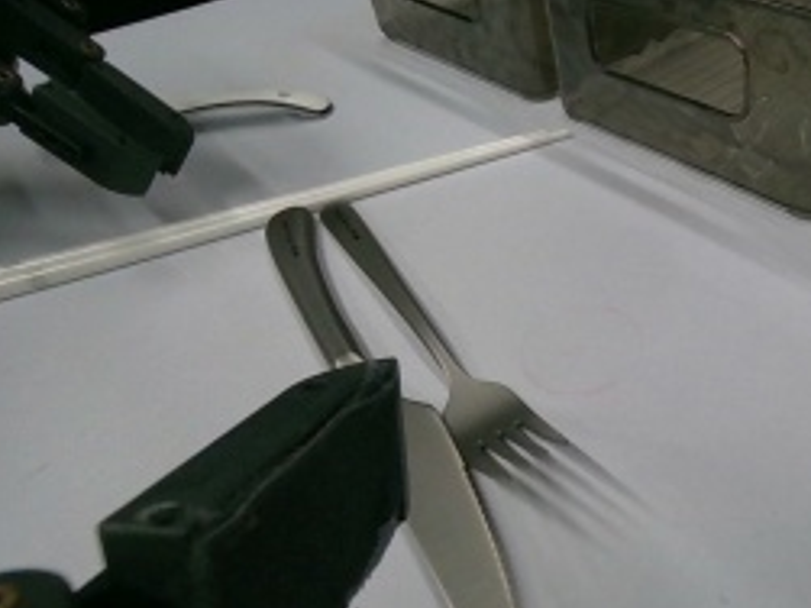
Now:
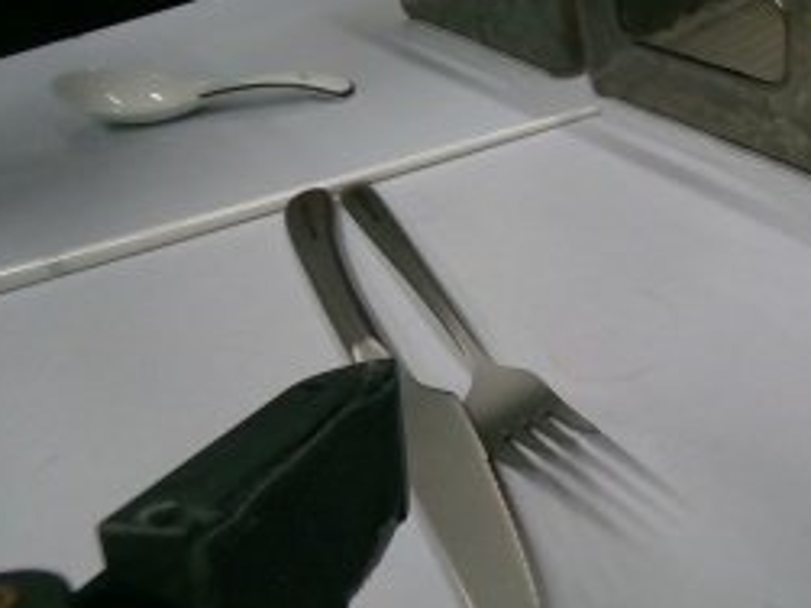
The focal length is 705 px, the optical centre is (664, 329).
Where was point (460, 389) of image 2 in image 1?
[438, 402]
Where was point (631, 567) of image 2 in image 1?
[598, 567]
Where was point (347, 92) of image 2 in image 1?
[325, 110]
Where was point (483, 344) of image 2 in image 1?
[459, 359]
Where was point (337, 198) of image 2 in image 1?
[317, 217]
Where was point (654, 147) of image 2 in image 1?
[623, 170]
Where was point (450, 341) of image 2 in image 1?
[428, 355]
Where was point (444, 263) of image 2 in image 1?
[422, 281]
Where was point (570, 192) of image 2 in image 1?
[543, 213]
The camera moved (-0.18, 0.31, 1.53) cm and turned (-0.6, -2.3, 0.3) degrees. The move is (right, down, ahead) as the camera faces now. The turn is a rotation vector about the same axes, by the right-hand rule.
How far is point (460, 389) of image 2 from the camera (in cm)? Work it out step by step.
Same point in image 1: (438, 402)
Lens distortion: small
Without the rotation = (438, 402) rotated by (0.6, 2.3, -0.3) degrees = (469, 395)
Disparity in x = 469 - 460 = 9 px, too small to triangulate
Depth ≈ 20.1 cm
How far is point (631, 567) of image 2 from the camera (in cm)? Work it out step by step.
Same point in image 1: (598, 567)
Lens distortion: small
Without the rotation = (598, 567) rotated by (0.6, 2.3, -0.3) degrees = (628, 558)
Disparity in y = 558 - 567 = -9 px, too small to triangulate
Depth ≈ 15.8 cm
